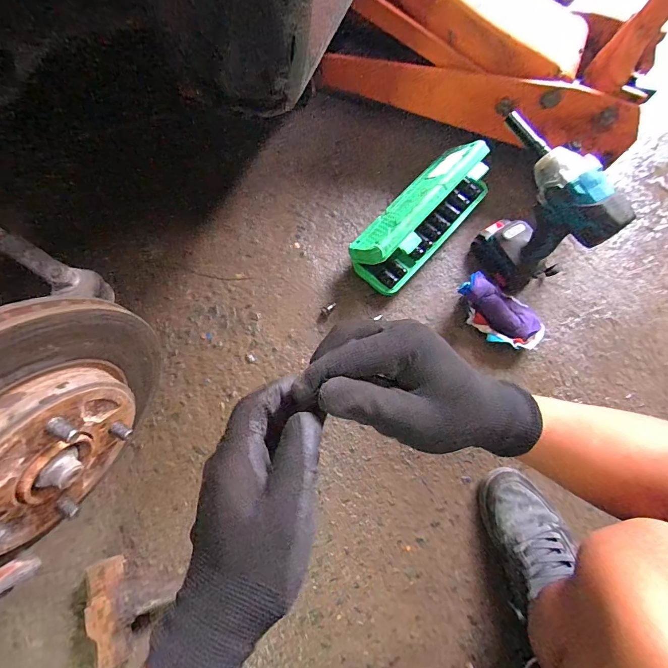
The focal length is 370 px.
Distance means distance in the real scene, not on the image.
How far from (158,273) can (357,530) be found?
1.772 ft

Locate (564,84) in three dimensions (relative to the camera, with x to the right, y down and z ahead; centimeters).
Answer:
(36.6, -39.5, 58.7)

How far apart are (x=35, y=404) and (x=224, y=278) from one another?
17.50 inches

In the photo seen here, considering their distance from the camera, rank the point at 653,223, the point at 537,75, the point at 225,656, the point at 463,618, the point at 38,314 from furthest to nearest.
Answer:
the point at 653,223, the point at 537,75, the point at 463,618, the point at 38,314, the point at 225,656

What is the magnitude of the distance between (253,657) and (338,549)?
0.597ft

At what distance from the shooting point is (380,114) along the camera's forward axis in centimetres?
73.1

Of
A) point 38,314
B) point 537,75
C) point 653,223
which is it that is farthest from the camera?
point 653,223

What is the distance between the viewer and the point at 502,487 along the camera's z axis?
1.777 feet

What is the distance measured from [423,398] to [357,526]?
41.9 centimetres

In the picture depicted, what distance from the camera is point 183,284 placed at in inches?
25.87

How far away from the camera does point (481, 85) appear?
632 mm

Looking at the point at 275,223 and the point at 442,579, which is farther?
the point at 275,223

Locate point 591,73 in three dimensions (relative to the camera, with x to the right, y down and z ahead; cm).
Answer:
(42.2, -42.7, 60.8)

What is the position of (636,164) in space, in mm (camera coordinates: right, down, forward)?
(593, -332, 727)

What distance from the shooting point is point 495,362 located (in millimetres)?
621

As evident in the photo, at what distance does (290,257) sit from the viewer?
2.225 feet

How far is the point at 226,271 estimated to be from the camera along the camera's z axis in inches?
26.25

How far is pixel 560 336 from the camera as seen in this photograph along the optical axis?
63.5cm

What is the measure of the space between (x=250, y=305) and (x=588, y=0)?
4.643ft

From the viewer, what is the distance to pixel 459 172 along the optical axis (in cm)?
59.0

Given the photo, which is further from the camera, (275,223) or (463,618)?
(275,223)

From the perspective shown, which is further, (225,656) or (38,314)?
(38,314)

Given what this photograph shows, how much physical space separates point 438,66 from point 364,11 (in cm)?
15.0
